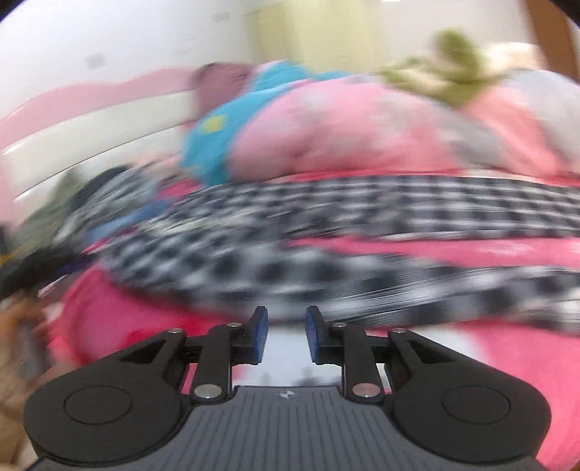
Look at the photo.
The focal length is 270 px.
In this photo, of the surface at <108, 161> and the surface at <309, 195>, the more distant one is the surface at <108, 161>.
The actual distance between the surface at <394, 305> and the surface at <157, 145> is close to 1258 mm.
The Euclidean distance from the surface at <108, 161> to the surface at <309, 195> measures 887 mm.
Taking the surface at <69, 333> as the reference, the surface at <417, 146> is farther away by 212 mm.
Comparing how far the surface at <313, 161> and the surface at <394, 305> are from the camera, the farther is the surface at <313, 161>.
